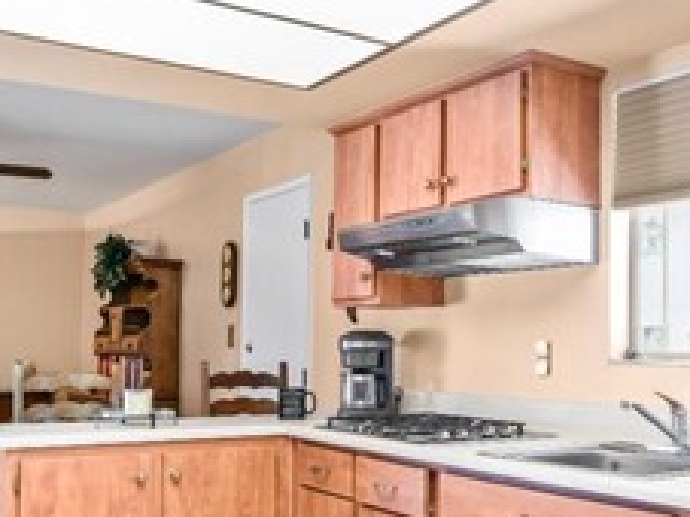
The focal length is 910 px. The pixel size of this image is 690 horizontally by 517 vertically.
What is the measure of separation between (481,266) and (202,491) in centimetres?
129

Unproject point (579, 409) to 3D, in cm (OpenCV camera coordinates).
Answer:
(81, 52, 302)

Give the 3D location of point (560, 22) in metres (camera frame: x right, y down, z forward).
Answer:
(0.65, -0.69, 2.71)

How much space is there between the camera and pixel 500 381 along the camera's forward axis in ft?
11.2

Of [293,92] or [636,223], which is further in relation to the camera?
[293,92]

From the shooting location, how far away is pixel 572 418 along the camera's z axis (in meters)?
3.04

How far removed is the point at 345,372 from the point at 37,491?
1.23 m

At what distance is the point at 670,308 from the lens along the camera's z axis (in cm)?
283

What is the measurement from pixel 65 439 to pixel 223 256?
2.92 metres

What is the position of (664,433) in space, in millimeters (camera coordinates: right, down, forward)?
(936, 510, 2526)

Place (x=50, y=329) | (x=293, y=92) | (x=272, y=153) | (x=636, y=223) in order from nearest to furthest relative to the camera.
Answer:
(x=636, y=223), (x=293, y=92), (x=272, y=153), (x=50, y=329)

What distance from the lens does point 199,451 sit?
331cm

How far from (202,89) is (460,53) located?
1.16 meters

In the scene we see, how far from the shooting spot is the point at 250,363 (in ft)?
18.2

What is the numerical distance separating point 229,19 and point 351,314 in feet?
5.24

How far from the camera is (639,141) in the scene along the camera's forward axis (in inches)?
115

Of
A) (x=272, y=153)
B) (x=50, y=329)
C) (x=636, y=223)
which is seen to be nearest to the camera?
(x=636, y=223)

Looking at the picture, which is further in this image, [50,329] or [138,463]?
[50,329]

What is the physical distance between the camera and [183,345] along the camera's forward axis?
679 centimetres

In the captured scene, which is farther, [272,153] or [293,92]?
[272,153]

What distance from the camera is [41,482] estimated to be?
10.1 ft

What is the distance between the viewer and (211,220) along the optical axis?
20.7ft

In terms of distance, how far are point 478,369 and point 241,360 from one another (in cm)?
243
